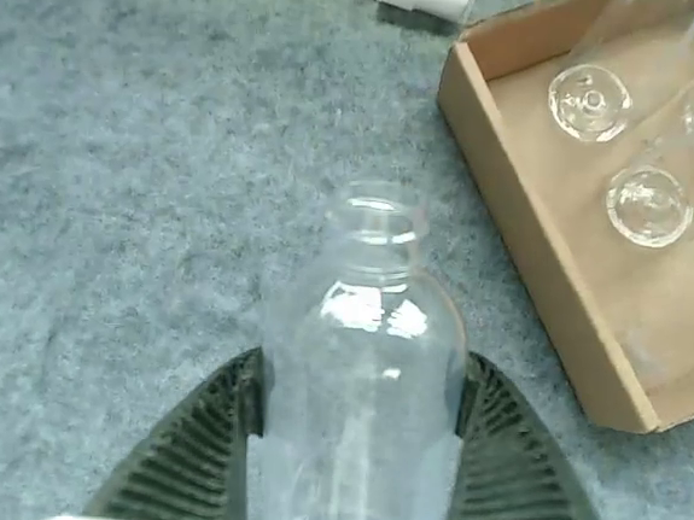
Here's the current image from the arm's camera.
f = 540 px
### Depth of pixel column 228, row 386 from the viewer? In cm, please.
approx. 11.2 cm

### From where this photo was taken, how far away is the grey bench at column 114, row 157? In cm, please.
approx. 23.2 cm

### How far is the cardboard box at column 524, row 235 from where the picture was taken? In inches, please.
approx. 8.1 in

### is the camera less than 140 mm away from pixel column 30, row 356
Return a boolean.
false

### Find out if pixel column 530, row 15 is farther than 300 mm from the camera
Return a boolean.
false

